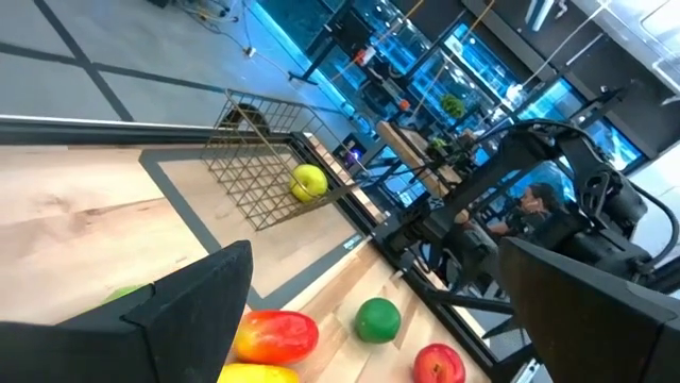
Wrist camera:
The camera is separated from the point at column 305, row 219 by 68.4 cm.
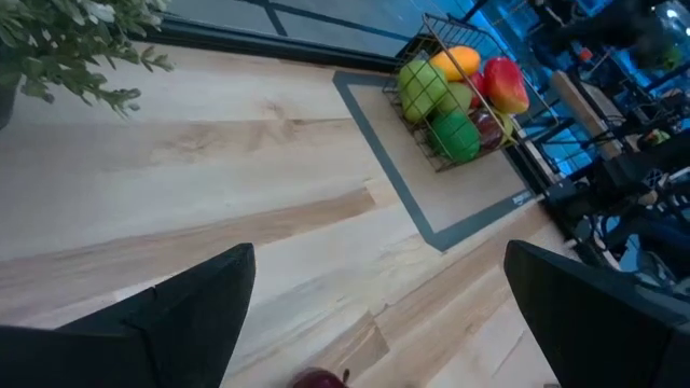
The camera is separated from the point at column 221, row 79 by 37.0 cm.
